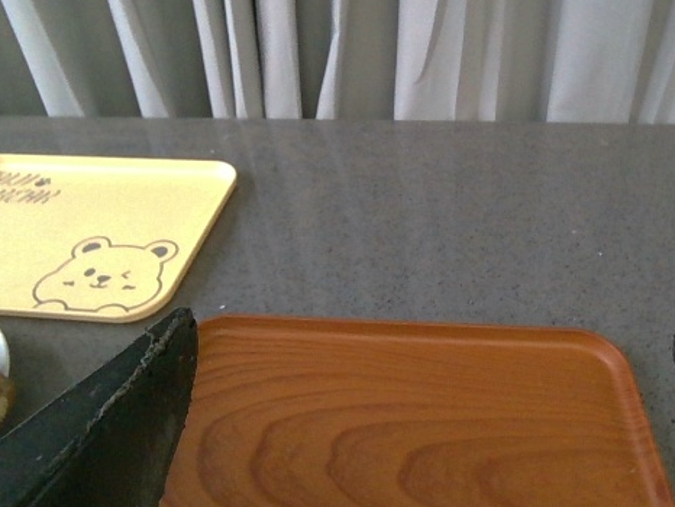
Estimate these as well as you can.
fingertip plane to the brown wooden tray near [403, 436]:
150 mm
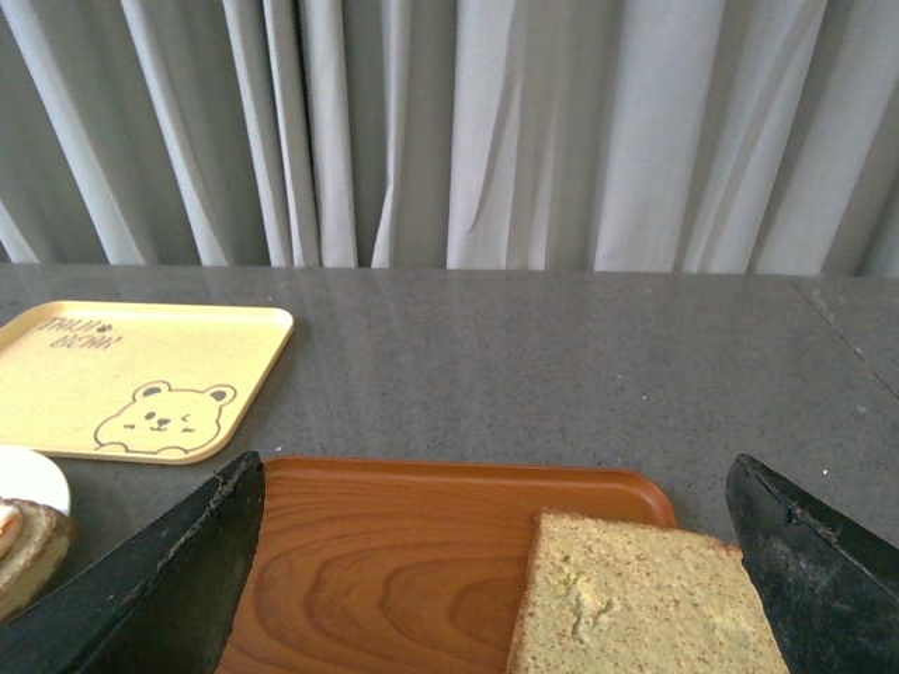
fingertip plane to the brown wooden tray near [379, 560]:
162 mm
